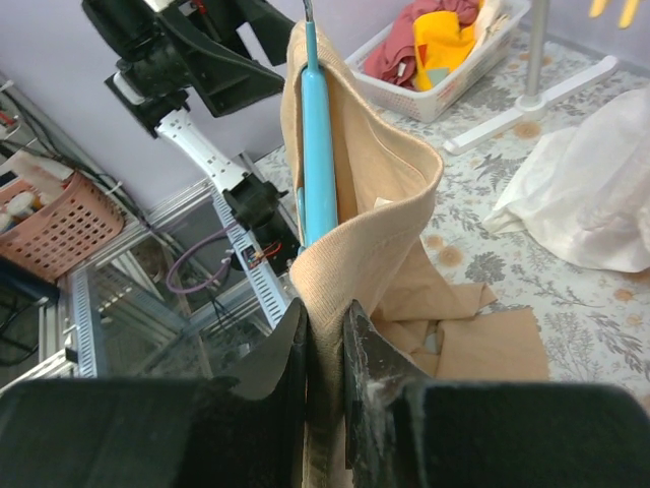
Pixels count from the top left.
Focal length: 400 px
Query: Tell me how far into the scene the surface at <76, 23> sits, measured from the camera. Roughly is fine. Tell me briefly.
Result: Approximately 674 mm.
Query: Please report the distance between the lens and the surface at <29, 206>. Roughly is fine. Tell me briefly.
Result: Depth: 902 mm.
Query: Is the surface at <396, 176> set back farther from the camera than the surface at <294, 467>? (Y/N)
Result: Y
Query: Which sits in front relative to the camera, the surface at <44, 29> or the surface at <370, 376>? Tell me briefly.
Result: The closer one is the surface at <370, 376>.
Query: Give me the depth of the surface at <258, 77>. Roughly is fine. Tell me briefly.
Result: It's about 355 mm away.
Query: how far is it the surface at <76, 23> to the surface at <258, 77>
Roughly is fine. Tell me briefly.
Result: Close to 541 mm.
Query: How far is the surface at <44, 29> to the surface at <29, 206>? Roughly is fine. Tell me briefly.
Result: Close to 419 mm.
